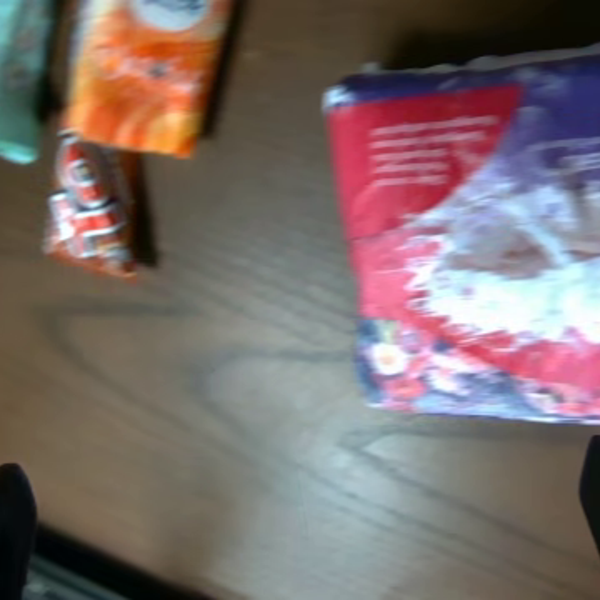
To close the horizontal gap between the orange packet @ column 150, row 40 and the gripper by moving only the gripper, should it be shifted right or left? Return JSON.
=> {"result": "left"}
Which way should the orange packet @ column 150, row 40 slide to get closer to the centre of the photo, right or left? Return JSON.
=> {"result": "right"}
